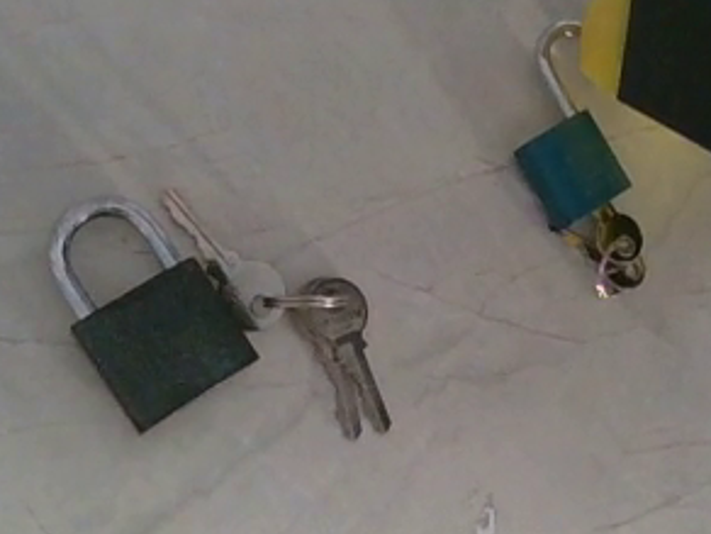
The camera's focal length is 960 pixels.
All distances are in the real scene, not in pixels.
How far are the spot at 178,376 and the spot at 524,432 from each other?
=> about 4 inches
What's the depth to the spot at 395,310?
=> about 9 inches
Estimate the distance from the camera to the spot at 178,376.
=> about 8 inches
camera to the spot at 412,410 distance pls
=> about 9 inches
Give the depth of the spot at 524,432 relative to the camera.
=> about 10 inches
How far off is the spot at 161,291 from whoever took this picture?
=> about 8 inches
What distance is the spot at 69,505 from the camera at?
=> about 8 inches
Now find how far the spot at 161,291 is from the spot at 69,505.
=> about 2 inches
